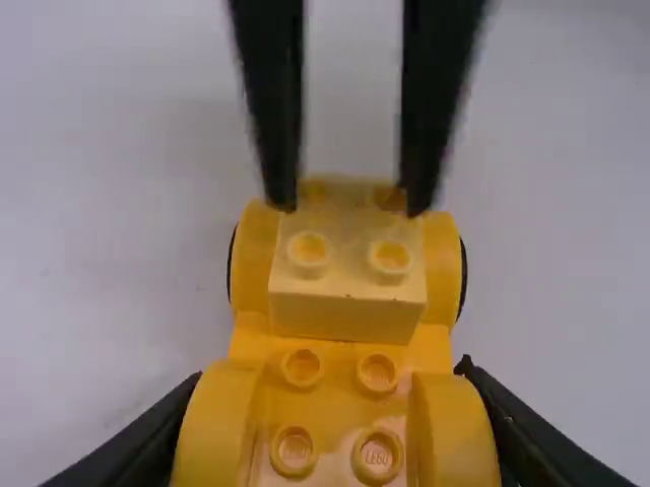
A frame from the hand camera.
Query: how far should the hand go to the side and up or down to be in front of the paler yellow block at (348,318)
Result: 0.003 meters to the right / 0.022 meters up
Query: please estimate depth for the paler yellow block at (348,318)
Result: about 0.085 meters
